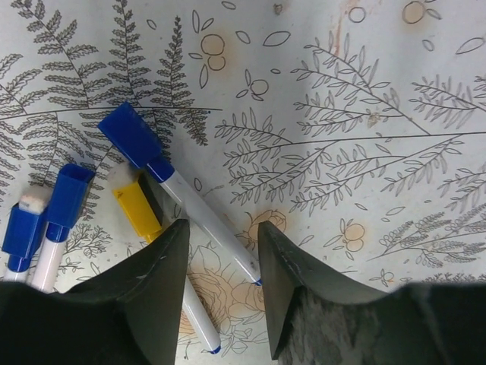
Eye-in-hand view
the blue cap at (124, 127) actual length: 3 cm
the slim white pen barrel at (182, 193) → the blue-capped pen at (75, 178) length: 4 cm
